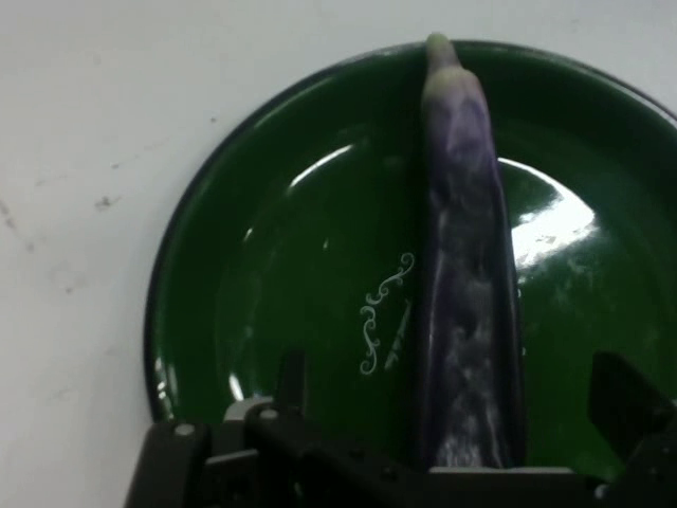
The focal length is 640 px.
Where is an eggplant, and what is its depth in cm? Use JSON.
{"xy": [465, 316], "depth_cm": 22.8}
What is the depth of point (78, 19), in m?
0.34
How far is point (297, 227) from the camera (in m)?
0.28
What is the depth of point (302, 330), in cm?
26.7
